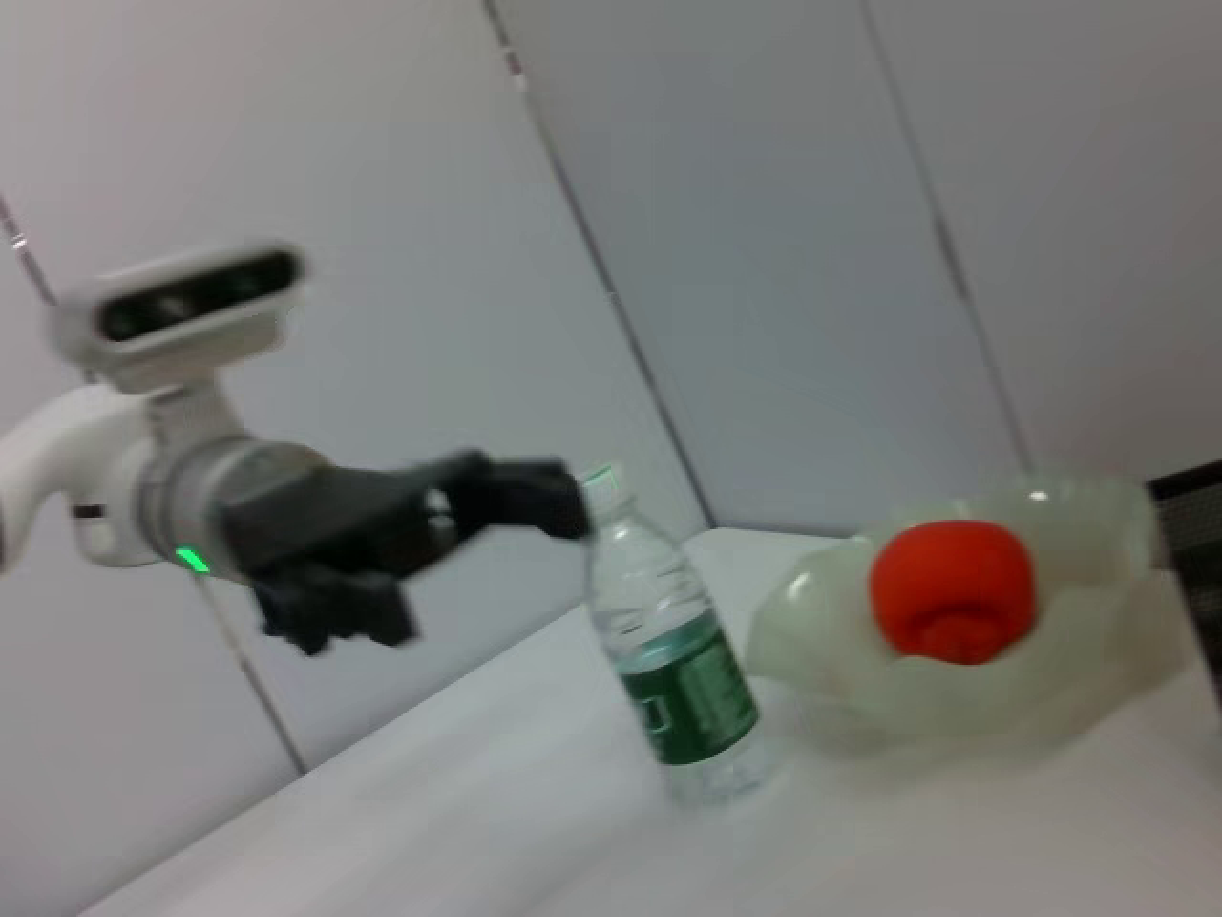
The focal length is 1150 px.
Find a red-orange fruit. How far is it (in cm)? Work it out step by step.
Location: (953, 591)
Edges: (869, 592), (1035, 592)
Apparent size = 1035 − 869 = 166 px
Actual size ≈ 8.4 cm
Depth = focal length × actual size / apparent size = 1150 × 8.4 / 166 = 58.2 cm
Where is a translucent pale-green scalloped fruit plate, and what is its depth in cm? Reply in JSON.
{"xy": [1089, 652], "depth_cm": 53.5}
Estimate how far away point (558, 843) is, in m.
0.627
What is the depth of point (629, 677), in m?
0.580
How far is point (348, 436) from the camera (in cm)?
92.7
